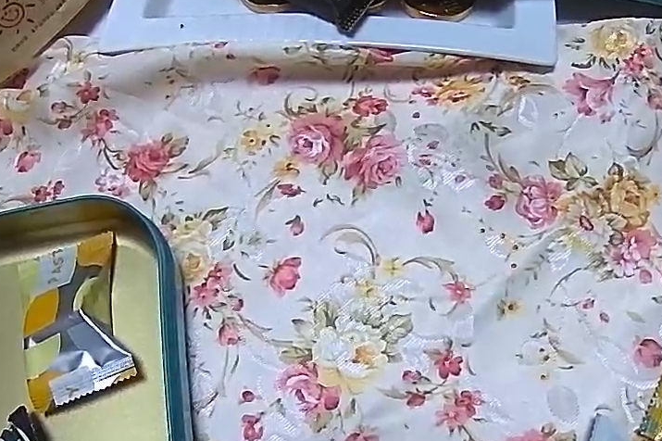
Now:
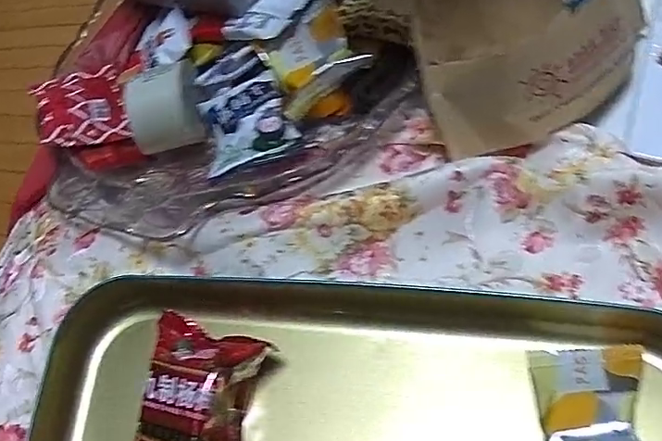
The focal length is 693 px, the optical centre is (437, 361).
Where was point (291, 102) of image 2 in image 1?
out of view
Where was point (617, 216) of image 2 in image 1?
[86, 115]
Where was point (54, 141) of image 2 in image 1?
out of view
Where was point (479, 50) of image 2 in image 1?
out of view
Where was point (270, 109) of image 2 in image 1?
out of view
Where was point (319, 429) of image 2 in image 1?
out of view
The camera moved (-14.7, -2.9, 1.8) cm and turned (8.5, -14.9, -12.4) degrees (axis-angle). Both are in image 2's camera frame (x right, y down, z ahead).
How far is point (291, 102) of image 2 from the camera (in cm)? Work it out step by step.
Match in image 1: out of view, so can't triangulate
Depth by eye ≈ 32.9 cm
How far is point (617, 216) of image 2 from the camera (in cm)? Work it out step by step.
Match in image 1: (86, 115)
Lens distortion: too large to triangulate
Depth by eye ≈ 31.1 cm
